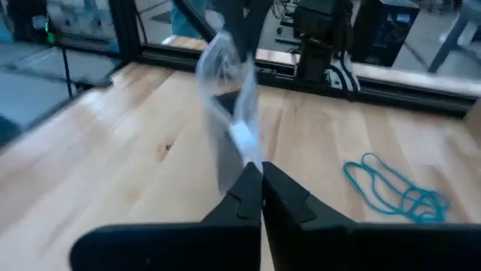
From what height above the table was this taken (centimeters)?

21.7 cm

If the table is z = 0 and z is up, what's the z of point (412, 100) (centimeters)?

1.7 cm

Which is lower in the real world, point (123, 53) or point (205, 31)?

point (123, 53)

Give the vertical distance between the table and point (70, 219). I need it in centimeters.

0.0 cm

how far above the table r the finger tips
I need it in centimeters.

13.4 cm

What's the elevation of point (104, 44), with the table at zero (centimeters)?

1.9 cm

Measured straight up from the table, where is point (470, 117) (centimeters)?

1.7 cm

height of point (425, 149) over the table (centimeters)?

0.0 cm

